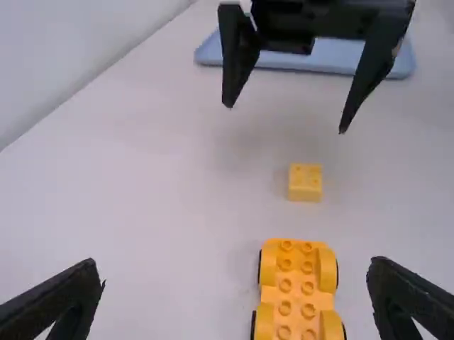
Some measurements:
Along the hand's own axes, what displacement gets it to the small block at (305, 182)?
Right 0.071 metres / down 0.057 metres / forward 0.172 metres.
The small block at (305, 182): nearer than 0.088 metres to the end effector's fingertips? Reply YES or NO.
NO.
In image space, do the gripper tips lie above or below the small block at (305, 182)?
Below.
